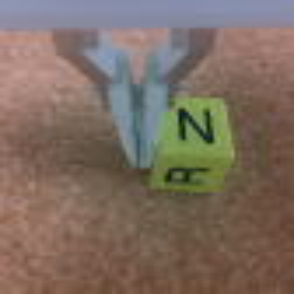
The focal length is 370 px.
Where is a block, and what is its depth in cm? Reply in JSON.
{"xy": [187, 148], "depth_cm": 17.6}
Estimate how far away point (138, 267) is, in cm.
16.7
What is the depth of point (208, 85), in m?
0.232
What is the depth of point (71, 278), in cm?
16.3
